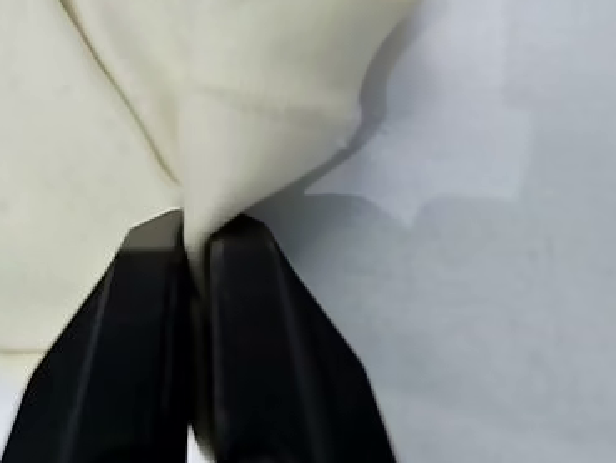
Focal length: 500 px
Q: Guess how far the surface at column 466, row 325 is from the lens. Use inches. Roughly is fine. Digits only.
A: 4
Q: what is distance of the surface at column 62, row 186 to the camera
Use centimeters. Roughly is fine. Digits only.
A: 10
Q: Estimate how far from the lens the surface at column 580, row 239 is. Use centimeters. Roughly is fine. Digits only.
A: 9
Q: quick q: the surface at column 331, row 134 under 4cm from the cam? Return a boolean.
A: False
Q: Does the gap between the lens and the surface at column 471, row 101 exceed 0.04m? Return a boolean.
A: True
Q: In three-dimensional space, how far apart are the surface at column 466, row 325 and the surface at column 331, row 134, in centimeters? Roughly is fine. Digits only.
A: 4
